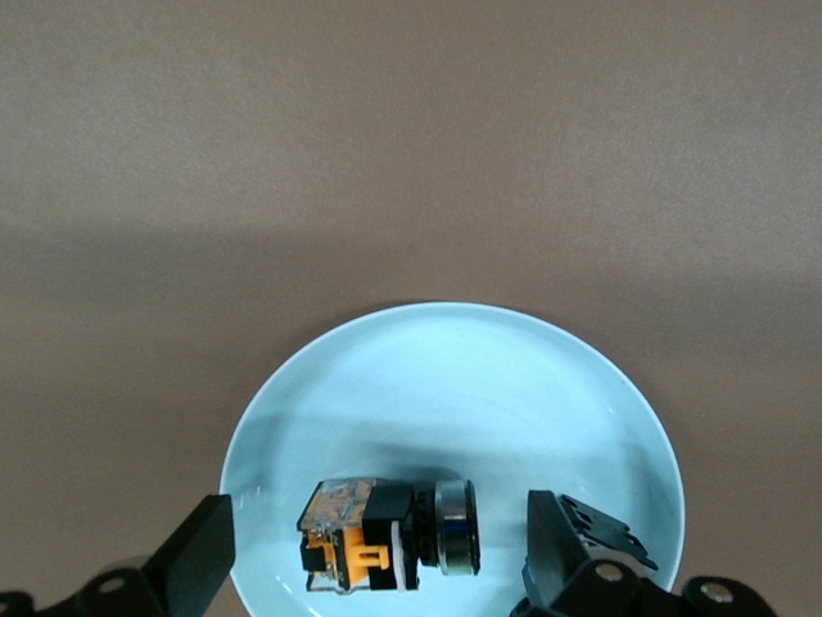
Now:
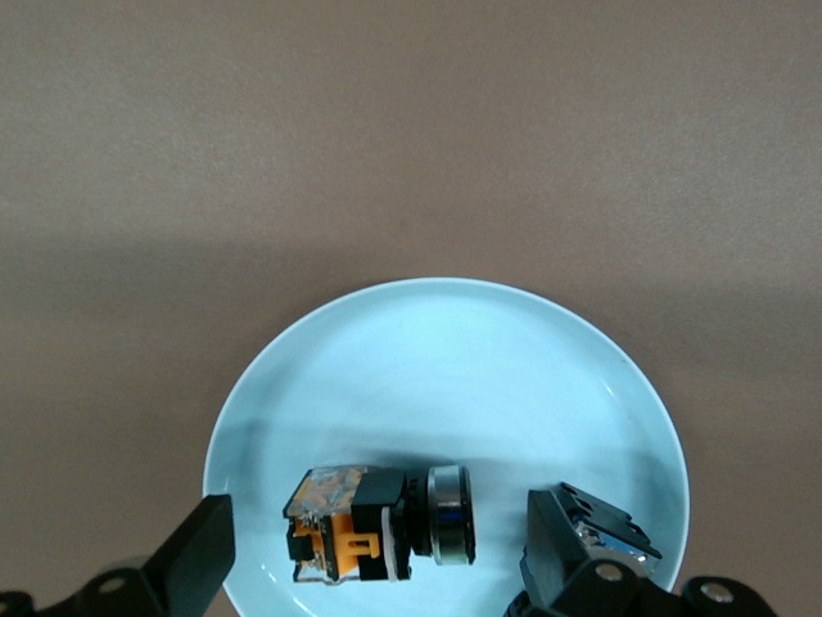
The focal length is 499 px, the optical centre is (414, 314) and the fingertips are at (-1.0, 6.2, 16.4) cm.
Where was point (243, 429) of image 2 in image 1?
[258, 443]
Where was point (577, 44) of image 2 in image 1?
[581, 75]
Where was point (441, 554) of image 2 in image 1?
[447, 565]
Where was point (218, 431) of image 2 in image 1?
[235, 443]
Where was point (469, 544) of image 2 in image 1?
[474, 556]
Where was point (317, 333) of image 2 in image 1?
[329, 353]
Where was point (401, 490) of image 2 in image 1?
[409, 504]
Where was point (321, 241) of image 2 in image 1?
[332, 263]
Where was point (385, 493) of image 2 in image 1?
[394, 507]
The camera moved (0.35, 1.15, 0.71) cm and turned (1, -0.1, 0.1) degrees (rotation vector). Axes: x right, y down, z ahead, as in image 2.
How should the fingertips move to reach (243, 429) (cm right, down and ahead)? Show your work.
In image 1: (258, 443)
Lens distortion: small
With the camera's turn undone = (258, 443) rotated by (-1, 0.1, -0.1) degrees = (258, 453)
Parallax in y = 453 - 429 = 24 px
Pixels from centre = 453 - 314 = 139 px
Depth = (focal length × move down - pixels from centre × move ahead) / parallax = (499 × 1.15 - 139 × 0.71) / 24 = (573.85 - 98.69) / 24 = 475.16 / 24 = 19.8 cm
Right of the camera = (x - centre x) × depth / focal length = (243 - 414) × 19.8 / 499 = -6.8 cm
Down from the camera = (y - centre y) × depth / focal length = (429 - 314) × 19.8 / 499 = 4.6 cm
Offset = (right, down, depth) - fingertips = (-6.8, 4.6, 19.8) - (-1.0, 6.2, 16.4) = (-5.8, -1.6, 3.4) cm
Between the fingers? no
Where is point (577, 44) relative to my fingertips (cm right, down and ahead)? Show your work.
In image 1: (581, 75)
Lens distortion: small
With the camera's turn undone = (581, 75) rotated by (-1, 0.1, -0.1) degrees = (580, 85)
Parallax in y = 85 - 44 = 41 px
Pixels from centre = 85 - 314 = -229 px
Depth = (focal length × move down - pixels from centre × move ahead) / parallax = (499 × 1.15 - (-229) × 0.71) / 41 = (573.85 - (-162.59)) / 41 = 736.44 / 41 = 18.0 cm
Right of the camera = (x - centre x) × depth / focal length = (577 - 414) × 18.0 / 499 = 5.9 cm
Down from the camera = (y - centre y) × depth / focal length = (44 - 314) × 18.0 / 499 = -9.7 cm
Offset = (right, down, depth) - fingertips = (5.9, -9.7, 18.0) - (-1.0, 6.2, 16.4) = (6.9, -15.9, 1.6) cm
Between the fingers? no
